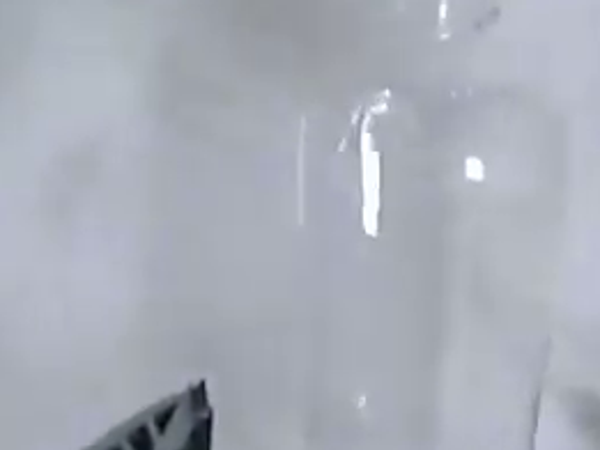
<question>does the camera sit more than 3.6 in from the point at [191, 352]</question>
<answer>Yes</answer>
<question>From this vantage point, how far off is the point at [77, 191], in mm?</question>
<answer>174</answer>
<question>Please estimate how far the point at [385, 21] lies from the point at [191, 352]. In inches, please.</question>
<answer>2.6</answer>
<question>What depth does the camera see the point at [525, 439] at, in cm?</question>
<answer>19.2</answer>
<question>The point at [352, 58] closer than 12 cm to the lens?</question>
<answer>No</answer>
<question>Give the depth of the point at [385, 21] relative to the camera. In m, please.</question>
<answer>0.164</answer>
